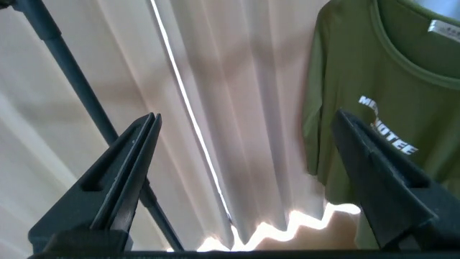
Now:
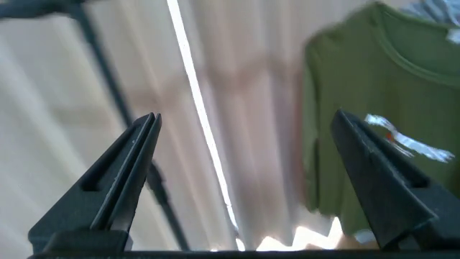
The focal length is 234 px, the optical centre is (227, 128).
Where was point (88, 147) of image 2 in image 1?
[67, 144]
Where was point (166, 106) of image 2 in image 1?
[148, 98]
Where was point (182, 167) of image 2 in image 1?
[171, 160]
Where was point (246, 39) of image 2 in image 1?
[231, 22]
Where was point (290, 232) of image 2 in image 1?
[283, 216]
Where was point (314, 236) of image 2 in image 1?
[308, 219]
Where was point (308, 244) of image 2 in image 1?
[301, 226]
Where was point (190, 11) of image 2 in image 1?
out of view
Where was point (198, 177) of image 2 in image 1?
[188, 168]
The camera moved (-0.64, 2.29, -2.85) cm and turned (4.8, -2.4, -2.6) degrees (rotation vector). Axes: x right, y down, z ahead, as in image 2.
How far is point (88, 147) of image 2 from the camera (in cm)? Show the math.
Match in image 1: (67, 144)
Lens distortion: small
Corrected for the turn = (67, 144) rotated by (-4.8, 2.4, 2.6) degrees = (79, 156)
Parallax in x = 79 - 88 = -9 px, too small to triangulate
Depth: about 62.8 cm
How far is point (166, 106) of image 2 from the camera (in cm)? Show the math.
Match in image 1: (148, 98)
Lens distortion: small
Corrected for the turn = (148, 98) rotated by (-4.8, 2.4, 2.6) degrees = (160, 115)
Parallax in y = 115 - 106 = 9 px, too small to triangulate
Depth: about 57.5 cm
